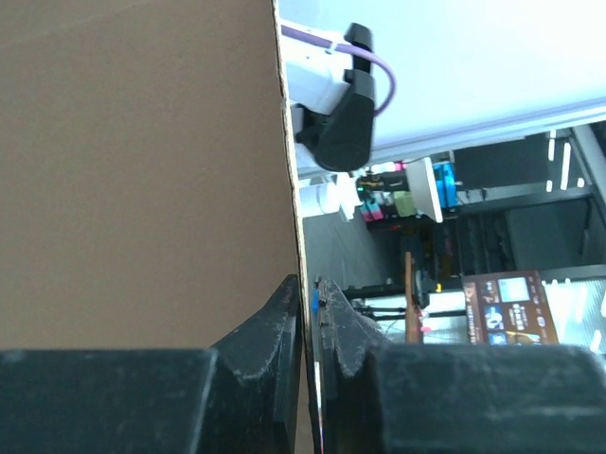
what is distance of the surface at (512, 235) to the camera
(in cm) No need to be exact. 462 cm
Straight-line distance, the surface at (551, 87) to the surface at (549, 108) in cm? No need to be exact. 5 cm
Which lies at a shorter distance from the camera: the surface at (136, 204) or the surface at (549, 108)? the surface at (136, 204)
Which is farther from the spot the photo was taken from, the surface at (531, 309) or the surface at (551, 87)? the surface at (531, 309)
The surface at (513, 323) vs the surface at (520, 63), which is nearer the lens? the surface at (520, 63)
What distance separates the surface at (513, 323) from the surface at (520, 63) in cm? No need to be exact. 345 cm
